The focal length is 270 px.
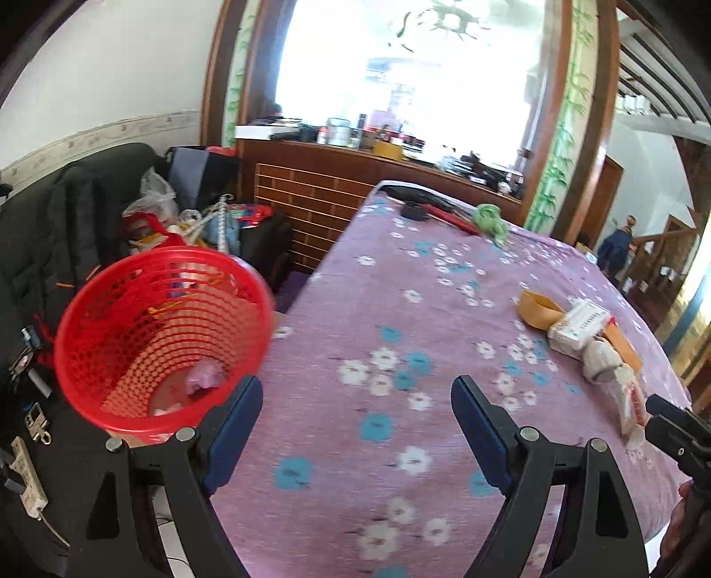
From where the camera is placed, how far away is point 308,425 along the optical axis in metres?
0.172

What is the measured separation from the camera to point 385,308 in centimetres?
29.8

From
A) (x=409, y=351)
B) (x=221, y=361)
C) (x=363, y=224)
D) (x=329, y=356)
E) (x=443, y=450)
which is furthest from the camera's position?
(x=363, y=224)

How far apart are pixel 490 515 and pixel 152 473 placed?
0.639ft

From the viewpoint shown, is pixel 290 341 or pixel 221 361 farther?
pixel 221 361

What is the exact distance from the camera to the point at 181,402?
0.933ft

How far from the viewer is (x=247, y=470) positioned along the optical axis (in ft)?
0.446

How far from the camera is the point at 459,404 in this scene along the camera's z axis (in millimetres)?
103

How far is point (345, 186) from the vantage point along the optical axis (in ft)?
3.120

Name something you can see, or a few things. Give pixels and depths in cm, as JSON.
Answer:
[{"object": "floral bench", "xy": [400, 311], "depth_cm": 29.9}, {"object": "red basket", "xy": [159, 338], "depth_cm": 27.9}]

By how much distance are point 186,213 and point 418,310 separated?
0.919m

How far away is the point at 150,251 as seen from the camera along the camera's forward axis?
23.1 centimetres

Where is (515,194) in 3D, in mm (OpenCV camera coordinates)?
(622, -431, 862)

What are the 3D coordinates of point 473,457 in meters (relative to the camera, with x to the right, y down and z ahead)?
(0.090, 0.115, 0.170)

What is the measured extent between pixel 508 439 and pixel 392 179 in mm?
958

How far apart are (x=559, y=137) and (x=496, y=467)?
1301 millimetres

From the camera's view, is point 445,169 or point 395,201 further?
point 445,169

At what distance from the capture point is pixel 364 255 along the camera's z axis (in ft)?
1.252
